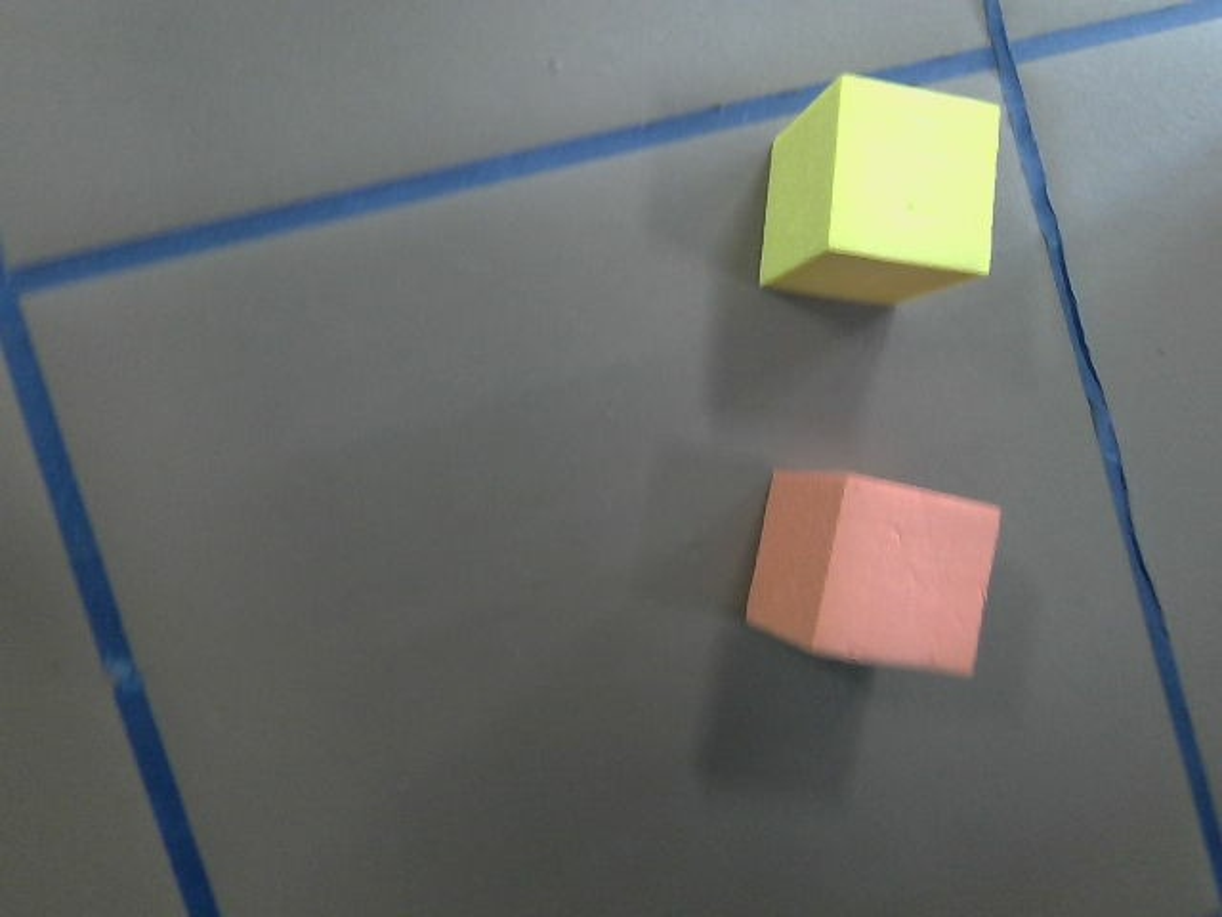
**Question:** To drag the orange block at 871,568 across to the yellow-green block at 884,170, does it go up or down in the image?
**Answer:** Up.

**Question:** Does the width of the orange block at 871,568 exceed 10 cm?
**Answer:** No.

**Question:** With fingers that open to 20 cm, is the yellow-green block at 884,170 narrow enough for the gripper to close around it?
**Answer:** Yes.

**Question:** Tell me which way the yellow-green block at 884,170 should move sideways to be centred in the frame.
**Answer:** Left.

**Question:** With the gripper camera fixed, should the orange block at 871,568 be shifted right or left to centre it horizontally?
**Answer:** Left.

